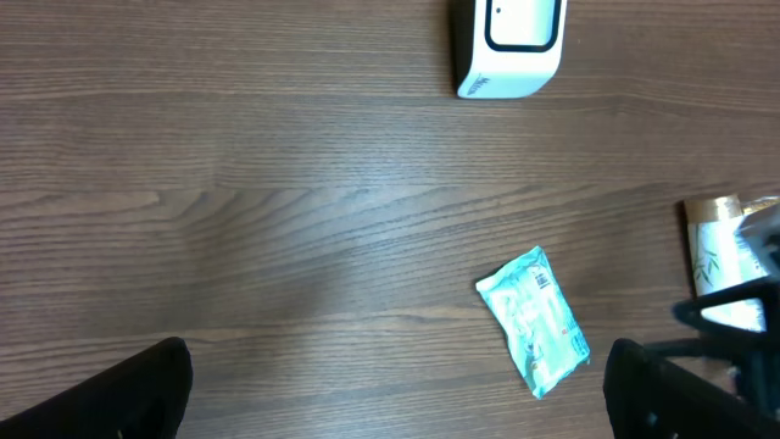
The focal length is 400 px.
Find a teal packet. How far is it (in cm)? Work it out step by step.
Position in the image: (521, 293)
Edges: (507, 264), (564, 376)
Span in pixels = sqrt((564 - 507)^2 + (376 - 264)^2) = 126 px
Actual span: about 13.6 cm
Distance = focal length * actual span / span in pixels = 400 * 13.6 / 126 = 43.2 cm
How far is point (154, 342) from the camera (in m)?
0.342
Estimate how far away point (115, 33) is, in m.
0.345
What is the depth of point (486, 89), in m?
0.390
